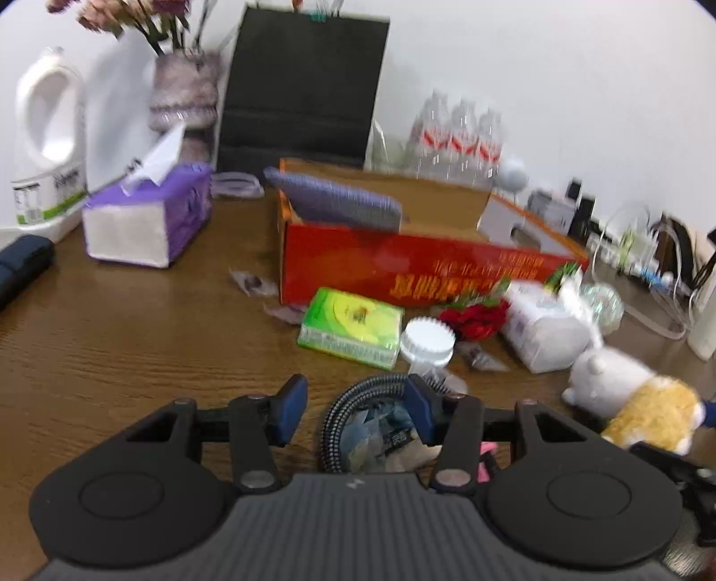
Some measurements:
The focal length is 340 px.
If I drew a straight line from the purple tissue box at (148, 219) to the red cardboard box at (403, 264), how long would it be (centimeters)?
22.1 cm
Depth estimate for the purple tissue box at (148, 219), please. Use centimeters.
24.4 cm
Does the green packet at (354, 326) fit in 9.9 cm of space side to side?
Yes
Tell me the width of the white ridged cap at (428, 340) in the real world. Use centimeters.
3.9 cm
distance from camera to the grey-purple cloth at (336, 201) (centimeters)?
22.0 cm
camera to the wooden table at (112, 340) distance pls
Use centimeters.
19.0 cm
